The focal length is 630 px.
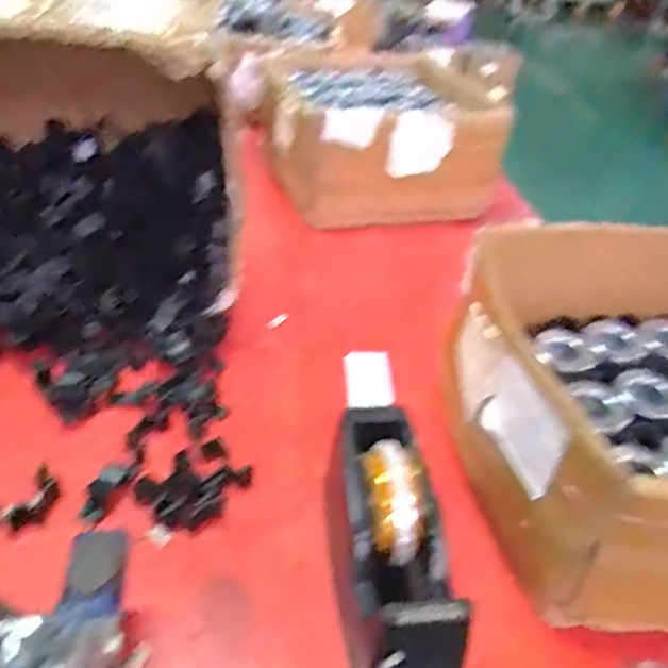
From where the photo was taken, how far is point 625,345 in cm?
64.2

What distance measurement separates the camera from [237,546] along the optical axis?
51.9cm

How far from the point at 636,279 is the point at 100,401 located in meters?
0.562

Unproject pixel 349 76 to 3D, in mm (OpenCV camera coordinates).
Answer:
(27, -447, 1088)

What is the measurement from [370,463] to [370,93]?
2.503ft

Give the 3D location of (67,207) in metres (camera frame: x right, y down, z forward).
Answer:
(-0.304, -0.144, 0.717)

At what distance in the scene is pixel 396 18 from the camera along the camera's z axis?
1928mm

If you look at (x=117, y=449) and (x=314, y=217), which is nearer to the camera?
(x=117, y=449)

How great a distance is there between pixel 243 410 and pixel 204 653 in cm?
25.0

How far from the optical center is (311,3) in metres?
1.431

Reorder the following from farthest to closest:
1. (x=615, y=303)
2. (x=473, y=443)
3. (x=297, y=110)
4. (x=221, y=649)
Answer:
(x=297, y=110) → (x=615, y=303) → (x=473, y=443) → (x=221, y=649)

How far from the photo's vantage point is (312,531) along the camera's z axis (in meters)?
0.545

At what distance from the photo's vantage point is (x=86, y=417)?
0.610 m

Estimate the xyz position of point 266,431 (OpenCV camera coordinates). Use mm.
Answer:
(-68, 98, 634)

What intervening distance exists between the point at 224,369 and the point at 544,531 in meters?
0.372

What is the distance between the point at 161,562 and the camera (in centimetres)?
49.5

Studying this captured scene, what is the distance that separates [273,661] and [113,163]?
565 millimetres

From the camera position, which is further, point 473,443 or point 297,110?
point 297,110

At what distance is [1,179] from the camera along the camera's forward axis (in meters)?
0.702

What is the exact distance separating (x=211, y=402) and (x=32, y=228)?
0.293 m

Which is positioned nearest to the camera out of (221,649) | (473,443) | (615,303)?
(221,649)

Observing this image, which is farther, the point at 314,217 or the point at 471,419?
the point at 314,217

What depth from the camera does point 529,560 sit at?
0.468 metres
